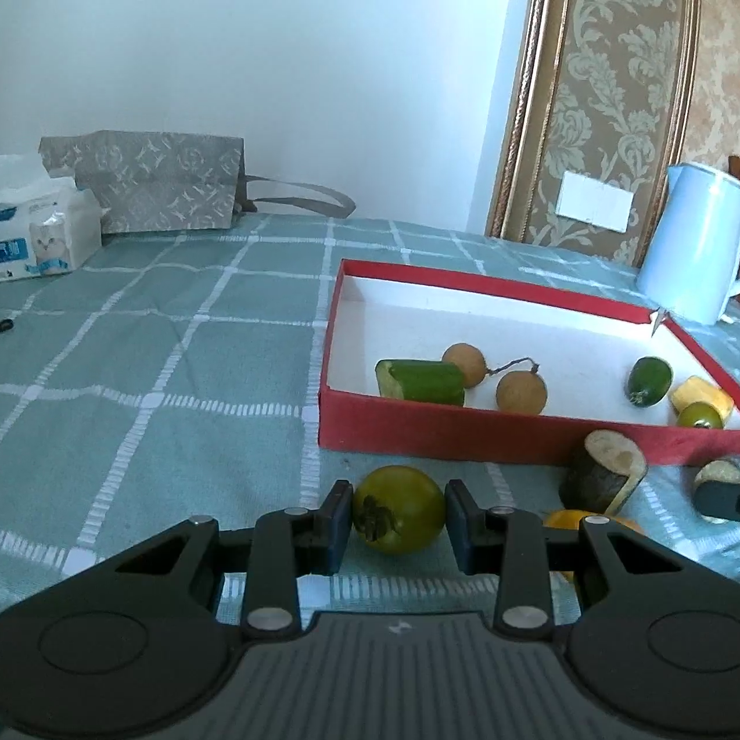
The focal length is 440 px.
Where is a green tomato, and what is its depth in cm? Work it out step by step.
Pixel: (398, 508)
Opposite edges: (399, 465), (399, 555)
Apparent size = 555 − 465 = 90 px
True size ≈ 3.1 cm
Depth = focal length × true size / apparent size = 440 × 3.1 / 90 = 15.2 cm
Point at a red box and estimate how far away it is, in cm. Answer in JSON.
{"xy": [542, 438], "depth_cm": 20.1}
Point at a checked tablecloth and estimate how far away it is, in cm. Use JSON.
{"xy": [142, 372], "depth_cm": 22.8}
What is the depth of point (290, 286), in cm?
36.5
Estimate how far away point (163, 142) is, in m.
0.40
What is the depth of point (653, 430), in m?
0.20
